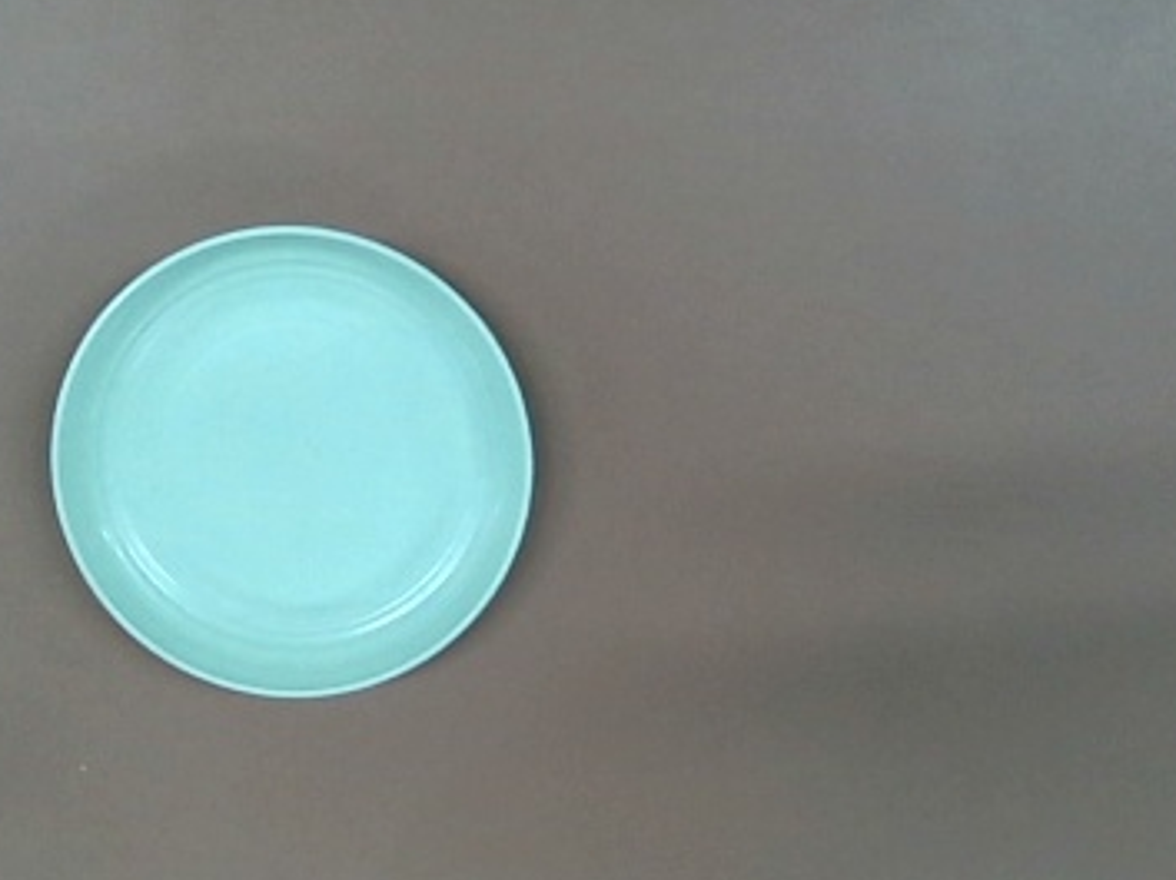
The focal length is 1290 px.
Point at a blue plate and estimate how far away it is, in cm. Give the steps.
Pixel: (290, 436)
Opposite edges: (51, 461), (529, 461)
Apparent size = 529 − 51 = 478 px
True size ≈ 19.9 cm
Depth = focal length × true size ÷ apparent size = 1290 × 19.9 ÷ 478 = 53.7 cm
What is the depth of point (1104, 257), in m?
0.541
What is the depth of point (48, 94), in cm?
52.4
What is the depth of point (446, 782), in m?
0.590
